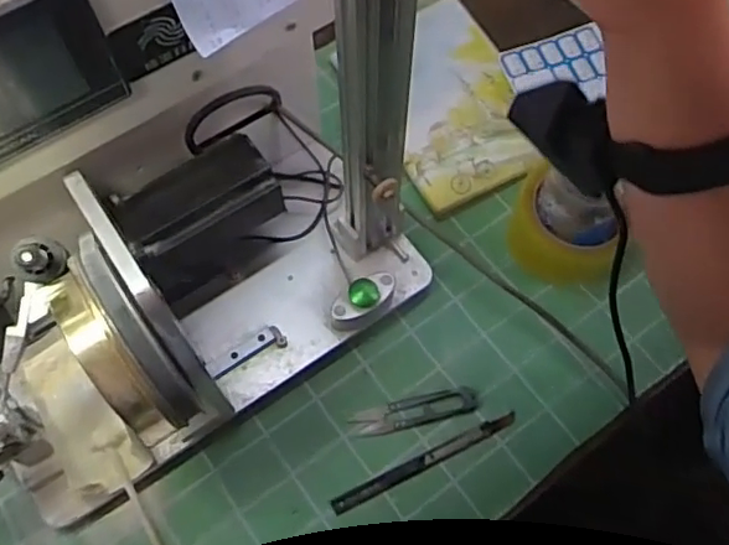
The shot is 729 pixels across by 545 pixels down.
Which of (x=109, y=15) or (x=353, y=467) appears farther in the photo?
(x=353, y=467)

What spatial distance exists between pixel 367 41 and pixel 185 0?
10.0 cm

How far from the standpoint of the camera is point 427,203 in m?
0.62

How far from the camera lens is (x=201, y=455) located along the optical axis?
53.7 cm

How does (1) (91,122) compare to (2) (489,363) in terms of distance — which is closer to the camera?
(1) (91,122)

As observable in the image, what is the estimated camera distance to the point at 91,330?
14.93 inches

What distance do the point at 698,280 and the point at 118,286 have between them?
11.93 inches

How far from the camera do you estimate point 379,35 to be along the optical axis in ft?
1.18

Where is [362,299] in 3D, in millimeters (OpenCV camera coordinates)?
(-1, 21, 537)

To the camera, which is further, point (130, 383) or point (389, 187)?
point (389, 187)

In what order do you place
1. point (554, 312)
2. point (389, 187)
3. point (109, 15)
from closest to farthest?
1. point (109, 15)
2. point (389, 187)
3. point (554, 312)

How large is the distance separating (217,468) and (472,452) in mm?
195

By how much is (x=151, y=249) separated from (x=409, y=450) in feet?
0.80

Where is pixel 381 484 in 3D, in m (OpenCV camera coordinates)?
(0.013, 0.161, 0.528)

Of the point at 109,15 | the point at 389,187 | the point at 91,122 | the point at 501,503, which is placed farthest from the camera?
the point at 501,503

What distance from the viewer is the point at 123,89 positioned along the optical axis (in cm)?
39.7

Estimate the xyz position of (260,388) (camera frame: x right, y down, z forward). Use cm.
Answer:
(-8.0, 9.0, 53.9)

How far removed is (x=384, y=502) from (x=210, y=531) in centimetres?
13.1

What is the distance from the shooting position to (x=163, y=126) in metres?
0.51

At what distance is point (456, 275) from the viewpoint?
0.59m

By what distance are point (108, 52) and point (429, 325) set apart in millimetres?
325

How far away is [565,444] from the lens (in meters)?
0.54

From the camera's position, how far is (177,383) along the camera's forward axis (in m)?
0.38
